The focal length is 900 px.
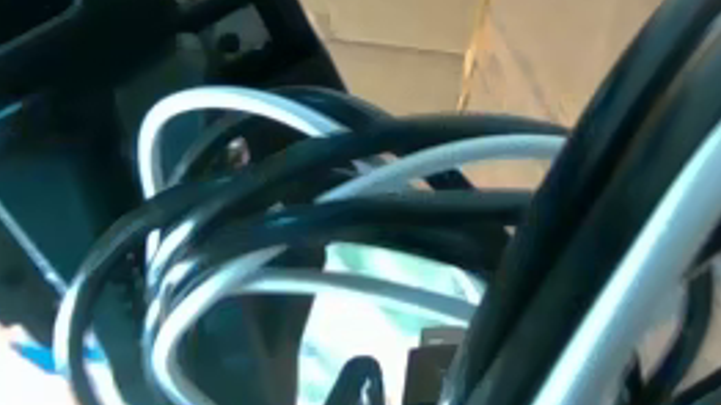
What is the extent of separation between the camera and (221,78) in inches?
8.30

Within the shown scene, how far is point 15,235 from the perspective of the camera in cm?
19.5

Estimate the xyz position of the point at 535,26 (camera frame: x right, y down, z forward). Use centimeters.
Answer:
(15.5, -15.5, 77.0)

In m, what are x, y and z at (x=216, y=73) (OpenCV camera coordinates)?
(-0.033, -0.030, 0.209)

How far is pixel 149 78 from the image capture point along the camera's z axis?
0.638 feet

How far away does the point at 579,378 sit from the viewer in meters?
0.065

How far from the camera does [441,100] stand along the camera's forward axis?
1022 millimetres

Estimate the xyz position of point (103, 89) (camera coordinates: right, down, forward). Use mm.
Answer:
(-56, -25, 198)

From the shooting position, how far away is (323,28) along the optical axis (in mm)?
970

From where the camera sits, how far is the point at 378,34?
0.976 meters

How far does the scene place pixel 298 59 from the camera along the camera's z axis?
21.2 centimetres

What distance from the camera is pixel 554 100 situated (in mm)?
704
